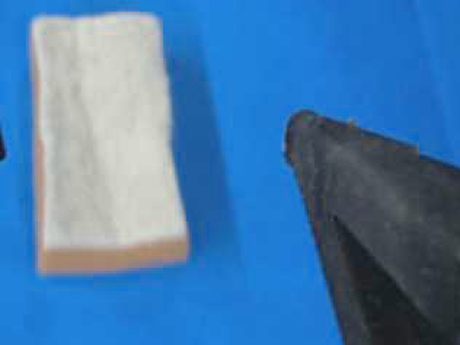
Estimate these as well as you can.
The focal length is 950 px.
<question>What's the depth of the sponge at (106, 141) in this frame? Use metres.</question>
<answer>0.384 metres</answer>
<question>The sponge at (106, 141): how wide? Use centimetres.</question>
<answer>5.5 centimetres</answer>
